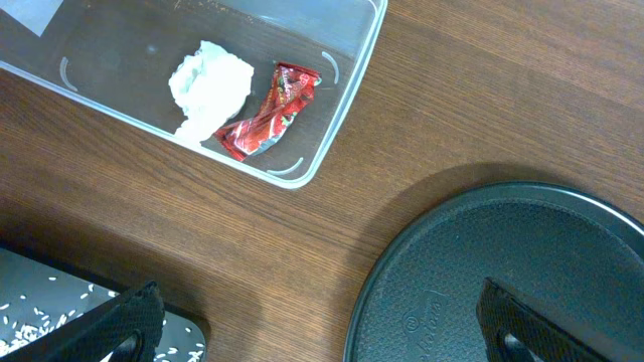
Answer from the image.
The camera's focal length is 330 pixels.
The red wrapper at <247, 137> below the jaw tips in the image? no
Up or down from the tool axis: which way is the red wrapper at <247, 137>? down
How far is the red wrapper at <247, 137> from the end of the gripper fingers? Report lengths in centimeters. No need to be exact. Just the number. 23
